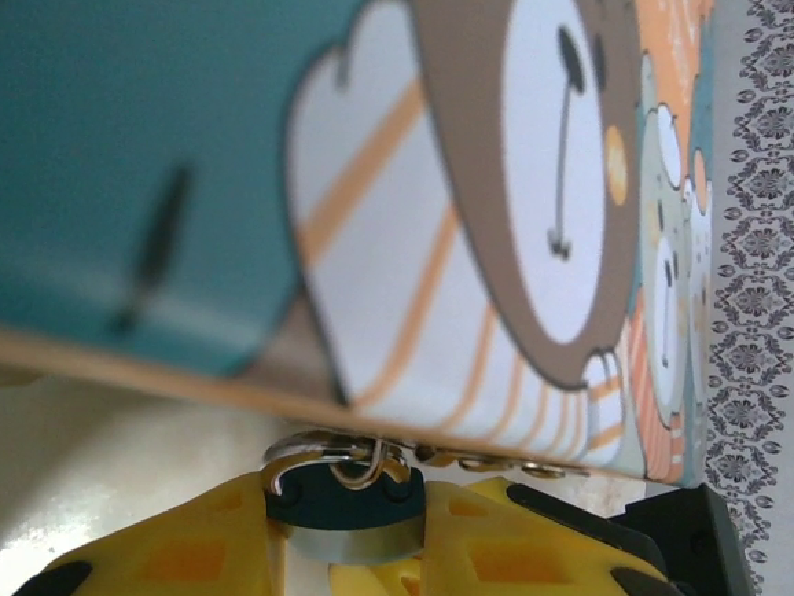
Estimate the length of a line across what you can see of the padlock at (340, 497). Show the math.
Actual size ~ 2.5 cm
Opposite edges: (265, 497), (425, 497)
Size in pixels = 425 - 265 = 160 px
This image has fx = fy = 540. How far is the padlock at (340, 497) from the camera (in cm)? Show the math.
Depth = focal length * actual size / size in pixels = 540 * 2.5 / 160 = 8.4 cm
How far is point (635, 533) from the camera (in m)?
0.124
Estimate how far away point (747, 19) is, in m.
0.542
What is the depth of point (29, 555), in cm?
9.3
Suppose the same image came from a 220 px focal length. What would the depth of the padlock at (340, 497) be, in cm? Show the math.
Depth = focal length * actual size / size in pixels = 220 * 2.5 / 160 = 3.4 cm
